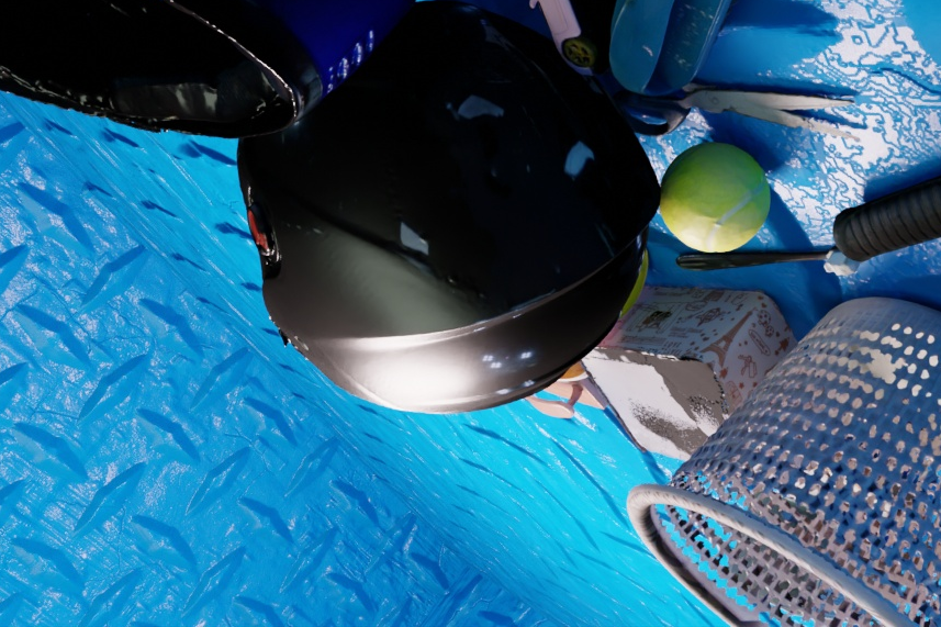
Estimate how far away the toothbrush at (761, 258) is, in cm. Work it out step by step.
Edge pixels: (679, 255), (860, 263)
Physical size parallel to the image plane: about 12.1 cm
Apparent size = sqrt((860 - 679)^2 + (263 - 255)^2) = 181 px
Focal length: about 1010 px
Distance = focal length * physical size / apparent size = 1010 * 12.1 / 181 = 67.5 cm
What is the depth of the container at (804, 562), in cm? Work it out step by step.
Edge pixels: (712, 501), (899, 618)
Physical size parallel to the image plane: about 19.7 cm
Apparent size = sqrt((899 - 712)^2 + (618 - 501)^2) = 221 px
Distance = focal length * physical size / apparent size = 1010 * 19.7 / 221 = 90.0 cm
